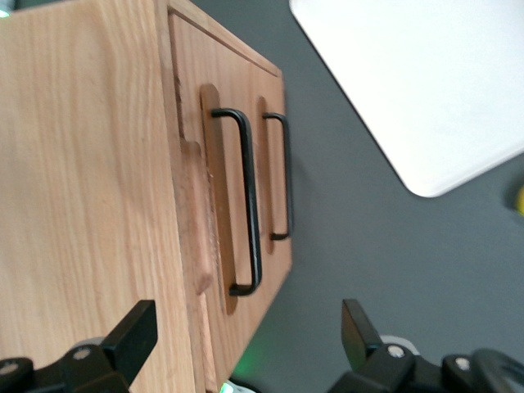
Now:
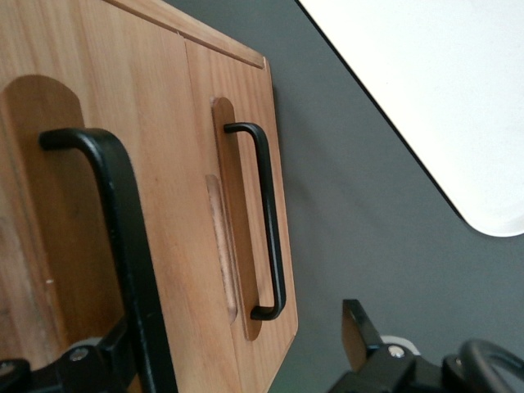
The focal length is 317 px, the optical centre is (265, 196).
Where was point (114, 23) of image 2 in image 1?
[226, 56]
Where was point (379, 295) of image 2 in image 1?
[350, 240]
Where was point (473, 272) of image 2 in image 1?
[411, 221]
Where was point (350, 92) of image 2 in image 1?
[337, 98]
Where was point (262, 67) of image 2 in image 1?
[278, 76]
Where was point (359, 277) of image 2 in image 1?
[337, 227]
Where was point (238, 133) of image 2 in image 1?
[269, 120]
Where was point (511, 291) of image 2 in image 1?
[432, 233]
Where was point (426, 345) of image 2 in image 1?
[379, 273]
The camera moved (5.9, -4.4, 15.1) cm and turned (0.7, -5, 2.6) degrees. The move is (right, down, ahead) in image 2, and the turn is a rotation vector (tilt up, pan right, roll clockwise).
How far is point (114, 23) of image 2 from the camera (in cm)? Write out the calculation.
Match in image 1: (226, 56)
Lens distortion: small
Without the rotation = (226, 56) rotated by (-0.7, 5, -2.6) degrees = (248, 63)
Disparity in x = 248 - 114 = 134 px
Pixels from centre = 248 - 265 = -17 px
Depth = (focal length * move right - pixels from centre * move ahead) / disparity = (317 * 5.9 - (-17) * 15.1) / 134 = (1870.3 - (-256.7)) / 134 = 2127 / 134 = 15.9 cm
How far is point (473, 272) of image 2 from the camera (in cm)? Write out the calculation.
Match in image 1: (411, 221)
Lens distortion: small
Without the rotation = (411, 221) rotated by (-0.7, 5, -2.6) degrees = (447, 219)
Disparity in y = 219 - 272 = -53 px
Pixels from centre = 219 - 196 = 23 px
Depth = (focal length * move down - pixels from centre * move ahead) / disparity = (317 * (-4.4) - 23 * 15.1) / (-53) = (-1394.8 - 347.3) / (-53) = -1742.1 / (-53) = 32.9 cm
